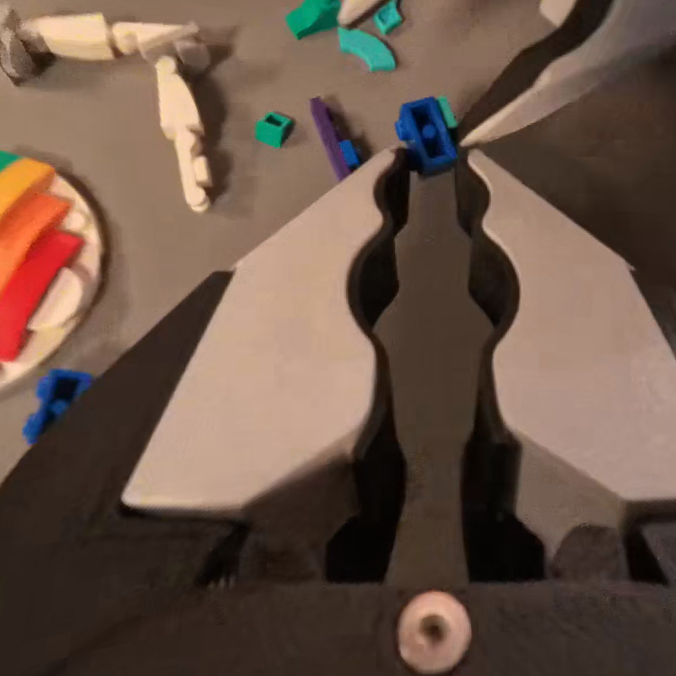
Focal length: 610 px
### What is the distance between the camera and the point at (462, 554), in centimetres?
15.6

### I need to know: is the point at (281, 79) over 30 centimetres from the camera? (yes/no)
No

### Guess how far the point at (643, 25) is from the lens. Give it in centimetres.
11.5

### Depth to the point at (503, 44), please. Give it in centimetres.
18.3

